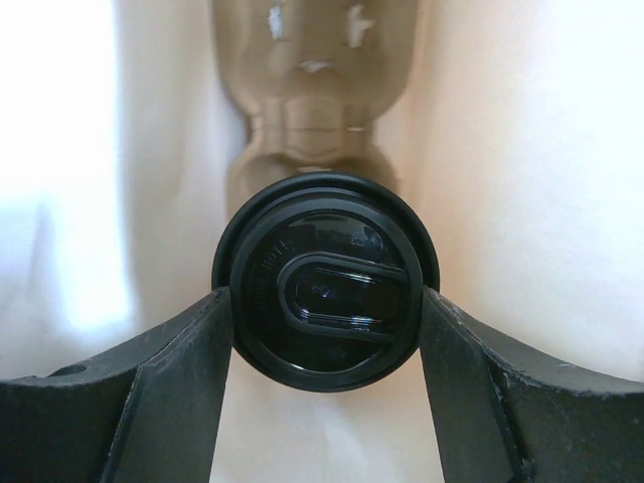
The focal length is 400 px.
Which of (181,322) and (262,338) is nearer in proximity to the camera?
(181,322)

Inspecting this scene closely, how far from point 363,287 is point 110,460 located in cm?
8.6

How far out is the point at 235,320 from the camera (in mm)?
136

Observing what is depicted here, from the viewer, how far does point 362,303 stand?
0.439 feet

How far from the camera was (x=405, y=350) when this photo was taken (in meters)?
0.137

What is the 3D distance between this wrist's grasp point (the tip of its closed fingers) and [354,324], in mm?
19

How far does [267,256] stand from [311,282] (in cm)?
1.7

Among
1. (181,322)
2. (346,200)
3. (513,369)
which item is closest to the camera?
(513,369)

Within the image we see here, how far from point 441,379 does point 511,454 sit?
0.136 feet

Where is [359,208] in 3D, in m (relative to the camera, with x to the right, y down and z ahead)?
(0.010, -0.013, 0.130)

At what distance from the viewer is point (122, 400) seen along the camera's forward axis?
0.063 m

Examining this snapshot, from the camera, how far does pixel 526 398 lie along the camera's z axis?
0.063 m

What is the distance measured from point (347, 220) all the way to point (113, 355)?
0.256ft

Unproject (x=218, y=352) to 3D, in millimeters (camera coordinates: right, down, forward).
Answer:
(-33, 31, 117)

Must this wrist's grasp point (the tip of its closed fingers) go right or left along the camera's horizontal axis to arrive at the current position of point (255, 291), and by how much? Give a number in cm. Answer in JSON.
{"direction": "left", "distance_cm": 2.4}

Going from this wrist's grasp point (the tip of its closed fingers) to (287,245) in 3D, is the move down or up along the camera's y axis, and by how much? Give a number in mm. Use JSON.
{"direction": "up", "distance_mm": 19}

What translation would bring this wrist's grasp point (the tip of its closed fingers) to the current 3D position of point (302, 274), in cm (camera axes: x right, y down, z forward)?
(-0.8, -0.9, -1.7)

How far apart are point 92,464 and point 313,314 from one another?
8.1 centimetres

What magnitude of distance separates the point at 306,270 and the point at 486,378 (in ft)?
0.225

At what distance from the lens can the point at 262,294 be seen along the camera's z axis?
0.134 metres

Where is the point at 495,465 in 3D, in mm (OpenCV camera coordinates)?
(32, 42, 76)

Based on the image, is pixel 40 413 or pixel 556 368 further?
pixel 556 368

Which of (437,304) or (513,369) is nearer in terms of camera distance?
(513,369)

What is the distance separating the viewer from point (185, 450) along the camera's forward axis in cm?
9.1

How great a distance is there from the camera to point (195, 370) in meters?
0.097

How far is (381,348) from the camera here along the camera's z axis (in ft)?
0.451

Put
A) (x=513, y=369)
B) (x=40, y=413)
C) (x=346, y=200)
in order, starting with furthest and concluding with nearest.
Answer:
(x=346, y=200) > (x=513, y=369) > (x=40, y=413)
